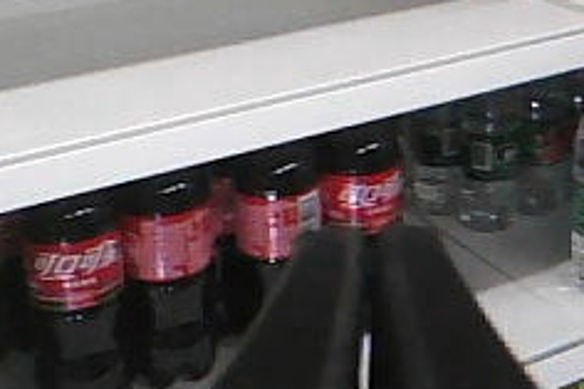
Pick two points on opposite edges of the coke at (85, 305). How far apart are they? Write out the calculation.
Physical size ≈ 6.5 cm
Edges: (36, 311), (119, 302)
Size in the image = sqrt((119 - 36)^2 + (311 - 302)^2) = 83 px
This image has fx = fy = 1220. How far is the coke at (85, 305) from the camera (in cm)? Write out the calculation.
Depth = focal length * physical size / size in the image = 1220 * 6.5 / 83 = 95.5 cm
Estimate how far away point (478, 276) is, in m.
1.24
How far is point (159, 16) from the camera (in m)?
1.08
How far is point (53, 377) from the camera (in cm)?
99.3
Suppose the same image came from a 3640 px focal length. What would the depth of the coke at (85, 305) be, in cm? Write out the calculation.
Depth = focal length * physical size / size in the image = 3640 * 6.5 / 83 = 285.1 cm
